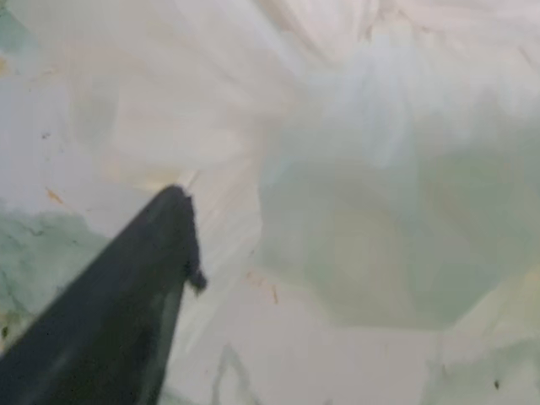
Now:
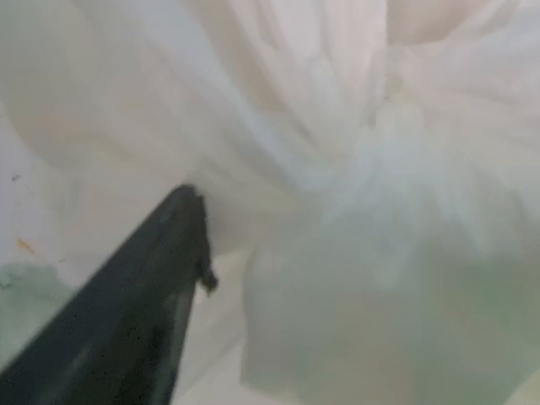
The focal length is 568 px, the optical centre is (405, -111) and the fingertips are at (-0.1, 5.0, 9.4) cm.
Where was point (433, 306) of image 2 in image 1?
[420, 188]
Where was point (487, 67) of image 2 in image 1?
out of view
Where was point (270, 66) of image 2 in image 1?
out of view
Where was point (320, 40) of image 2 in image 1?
out of view
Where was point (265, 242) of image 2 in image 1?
[274, 142]
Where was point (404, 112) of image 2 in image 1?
[395, 27]
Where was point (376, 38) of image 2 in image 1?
out of view
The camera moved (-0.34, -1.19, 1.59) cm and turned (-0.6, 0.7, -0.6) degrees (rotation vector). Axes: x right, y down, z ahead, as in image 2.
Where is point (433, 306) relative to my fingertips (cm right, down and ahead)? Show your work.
Match in image 1: (420, 188)
Lens distortion: small
Without the rotation = (420, 188) rotated by (0.6, -0.7, 0.6) degrees = (410, 180)
Shift in y = 180 - 306 = -126 px
Pixels from centre = 180 - (-111) = 291 px
Depth = (focal length * move down - pixels from centre * move ahead) / shift = (568 * (-1.19) - 291 * 1.59) / (-126) = (-675.92 - 462.69) / (-126) = -1138.61 / (-126) = 9.0 cm
Right of the camera ~ 0.4 cm
Down from the camera ~ 6.3 cm
Offset = (right, down, depth) - fingertips = (0.4, 6.3, 9.0) - (-0.1, 5.0, 9.4) = (0.5, 1.3, -0.4) cm
Would the fingertips close on that exact spot? yes
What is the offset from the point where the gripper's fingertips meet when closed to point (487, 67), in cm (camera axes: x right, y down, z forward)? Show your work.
Match in image 1: out of view, so can't triangulate
Estimated depth ~ 8.5 cm
Right of the camera ~ 1.2 cm
Down from the camera ~ 2.5 cm
Offset = (right, down, depth) - fingertips = (1.2, 2.5, 8.5) - (-0.1, 5.0, 9.4) = (1.3, -2.5, -0.9) cm
Would the fingertips close on that exact spot? no
